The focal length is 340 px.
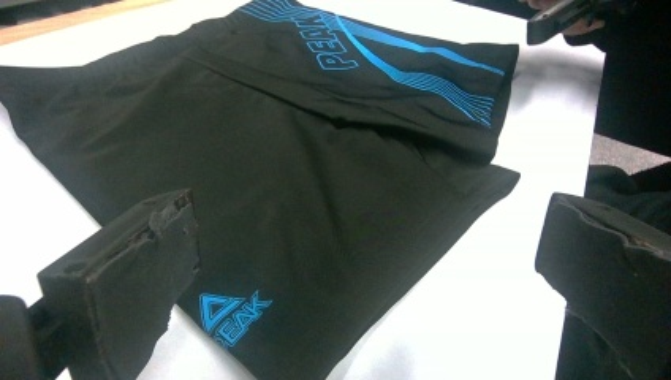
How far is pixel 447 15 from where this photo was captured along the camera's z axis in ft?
1.593

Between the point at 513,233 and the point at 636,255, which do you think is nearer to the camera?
the point at 636,255

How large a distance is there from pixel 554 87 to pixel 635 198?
0.443ft

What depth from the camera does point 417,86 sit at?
311mm

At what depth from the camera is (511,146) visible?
0.917ft

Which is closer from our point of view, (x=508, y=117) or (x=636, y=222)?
(x=636, y=222)

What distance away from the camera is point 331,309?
165mm

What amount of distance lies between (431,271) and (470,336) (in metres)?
0.038

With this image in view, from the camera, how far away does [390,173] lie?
0.236m

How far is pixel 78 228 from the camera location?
0.620ft

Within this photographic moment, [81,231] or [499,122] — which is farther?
[499,122]

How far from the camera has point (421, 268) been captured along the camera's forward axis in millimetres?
192

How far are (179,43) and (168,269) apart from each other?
33.4cm

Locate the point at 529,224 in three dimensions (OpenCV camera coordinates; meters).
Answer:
(0.126, 0.022, 0.222)

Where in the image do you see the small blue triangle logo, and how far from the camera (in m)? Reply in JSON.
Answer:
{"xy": [227, 307], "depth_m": 0.160}

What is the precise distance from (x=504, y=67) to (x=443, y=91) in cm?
9.8

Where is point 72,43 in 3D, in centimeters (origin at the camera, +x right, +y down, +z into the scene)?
(-26.1, -14.6, 33.8)

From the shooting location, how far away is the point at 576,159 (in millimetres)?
277
